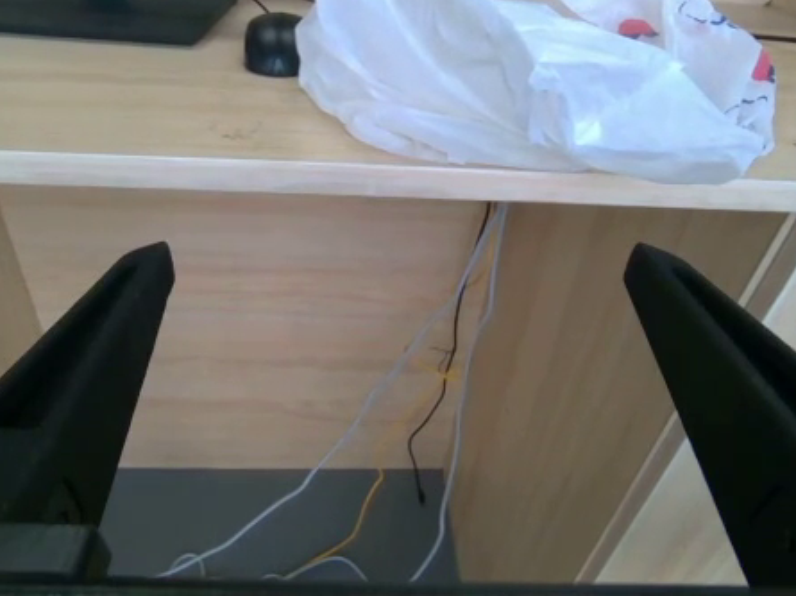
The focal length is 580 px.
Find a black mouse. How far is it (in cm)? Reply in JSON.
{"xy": [272, 42], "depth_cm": 41.5}
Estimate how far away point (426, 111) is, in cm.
30.4
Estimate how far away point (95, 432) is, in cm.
9.1
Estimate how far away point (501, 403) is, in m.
0.85
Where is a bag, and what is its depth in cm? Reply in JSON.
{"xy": [523, 59], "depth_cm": 22.2}
